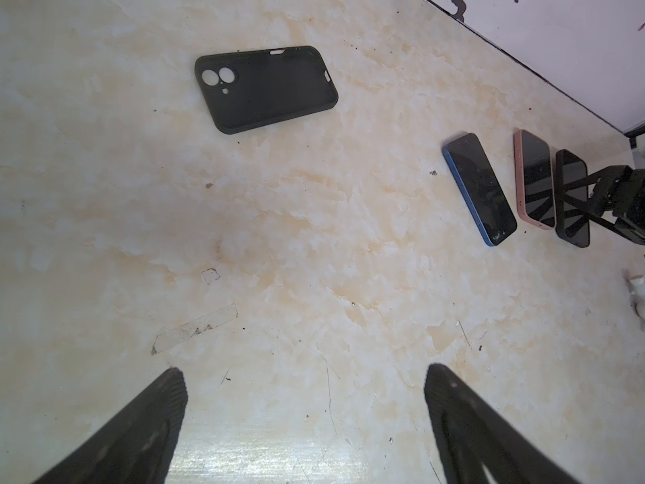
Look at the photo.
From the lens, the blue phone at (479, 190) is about 38.8cm away.
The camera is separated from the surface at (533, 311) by 39.8cm.
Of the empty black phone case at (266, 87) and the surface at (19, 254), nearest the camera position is the surface at (19, 254).
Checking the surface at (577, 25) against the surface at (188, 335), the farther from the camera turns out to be the surface at (577, 25).
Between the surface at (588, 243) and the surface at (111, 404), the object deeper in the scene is the surface at (588, 243).
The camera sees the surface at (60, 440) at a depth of 17.3cm.
